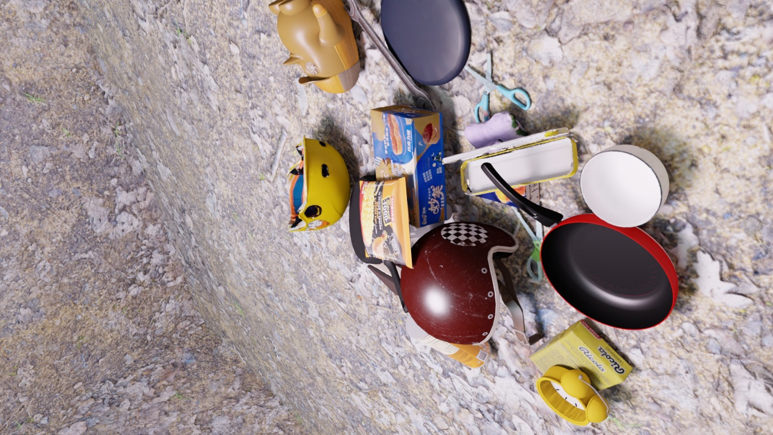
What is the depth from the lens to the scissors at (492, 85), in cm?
89.3
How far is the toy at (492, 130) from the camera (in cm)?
90.8
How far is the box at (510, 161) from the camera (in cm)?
87.7
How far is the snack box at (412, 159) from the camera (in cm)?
104.5
